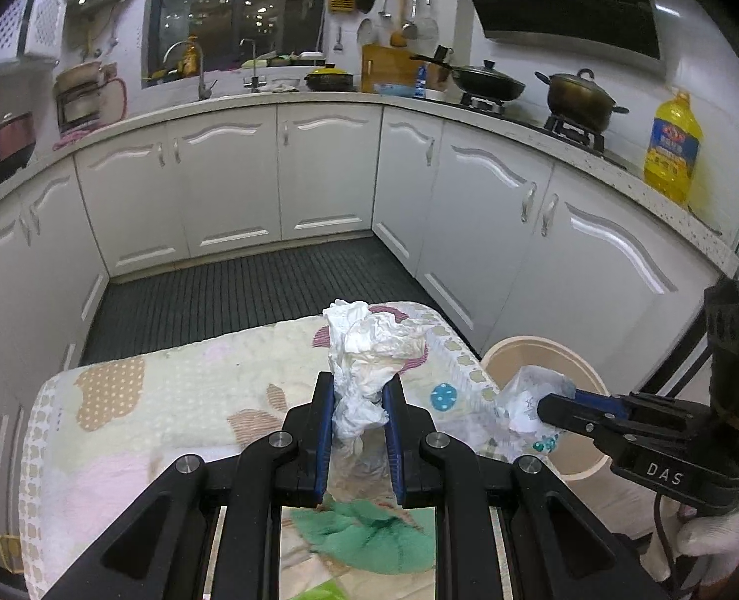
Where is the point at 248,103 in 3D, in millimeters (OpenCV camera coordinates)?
(-460, -776, 947)

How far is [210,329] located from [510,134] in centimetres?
113.7

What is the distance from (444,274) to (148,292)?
1.263 meters

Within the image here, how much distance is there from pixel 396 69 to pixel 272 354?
1.575 m

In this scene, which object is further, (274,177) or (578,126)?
(274,177)

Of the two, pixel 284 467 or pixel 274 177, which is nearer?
pixel 284 467

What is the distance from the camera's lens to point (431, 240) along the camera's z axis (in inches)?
43.90

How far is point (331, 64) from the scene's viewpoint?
1.299 meters

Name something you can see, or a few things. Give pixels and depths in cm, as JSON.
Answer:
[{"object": "quilted table", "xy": [163, 398], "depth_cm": 25.7}, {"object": "wrapper", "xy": [530, 398], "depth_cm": 15.9}, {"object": "crumpled white tissue", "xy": [369, 353], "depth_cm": 11.4}, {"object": "green cloth", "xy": [366, 537], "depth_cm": 16.5}, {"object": "dark ribbed floor", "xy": [257, 294], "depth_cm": 118.2}]

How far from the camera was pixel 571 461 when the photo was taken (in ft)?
1.335

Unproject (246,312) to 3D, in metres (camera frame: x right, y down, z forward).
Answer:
(-0.466, 0.046, 1.099)

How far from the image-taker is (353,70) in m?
1.398

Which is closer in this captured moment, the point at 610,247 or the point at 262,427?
the point at 262,427

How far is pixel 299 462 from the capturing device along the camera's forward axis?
70 mm

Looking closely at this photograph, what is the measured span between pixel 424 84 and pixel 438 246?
2.983 ft

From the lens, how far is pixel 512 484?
0.207ft

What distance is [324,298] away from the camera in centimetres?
120.2

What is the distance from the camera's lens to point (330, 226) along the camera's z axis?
4.870 feet
